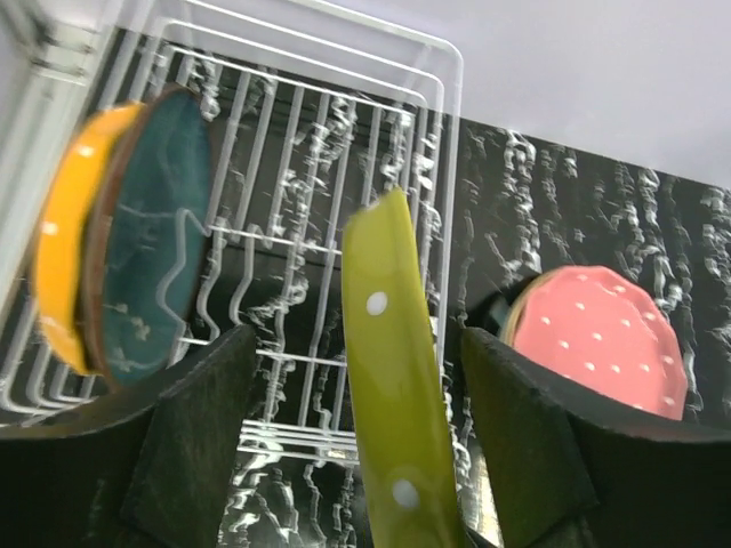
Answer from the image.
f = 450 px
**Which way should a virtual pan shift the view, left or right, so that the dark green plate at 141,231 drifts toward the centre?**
Left

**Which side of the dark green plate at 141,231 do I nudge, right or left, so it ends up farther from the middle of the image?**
Right

